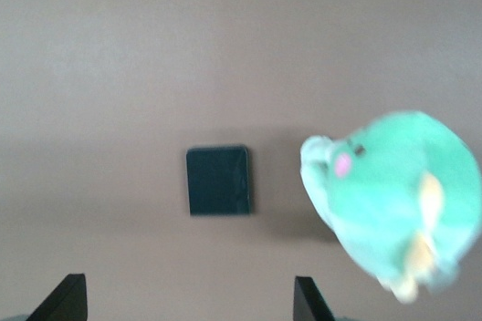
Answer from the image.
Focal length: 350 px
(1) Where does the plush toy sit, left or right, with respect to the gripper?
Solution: right
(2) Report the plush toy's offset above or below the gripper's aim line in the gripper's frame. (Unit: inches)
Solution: up by 1.2
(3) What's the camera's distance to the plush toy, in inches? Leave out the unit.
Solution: 8.9
